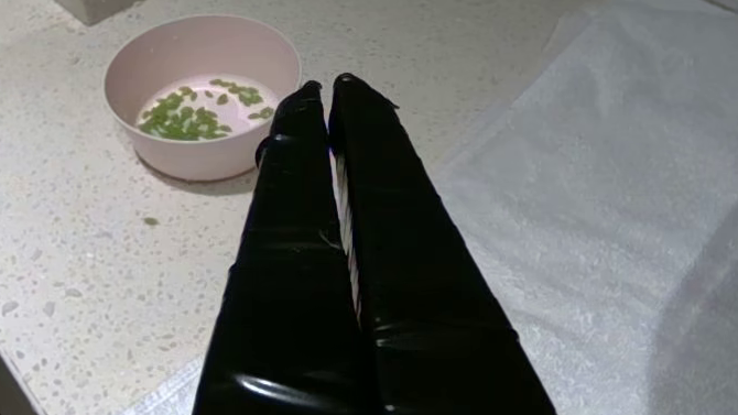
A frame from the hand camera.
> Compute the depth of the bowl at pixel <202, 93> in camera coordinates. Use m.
About 0.46 meters.
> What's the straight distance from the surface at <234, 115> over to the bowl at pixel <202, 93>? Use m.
About 0.03 meters.
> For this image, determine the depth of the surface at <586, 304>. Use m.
About 0.37 meters.
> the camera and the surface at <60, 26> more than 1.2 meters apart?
Nope.
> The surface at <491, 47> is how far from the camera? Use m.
About 0.52 meters.
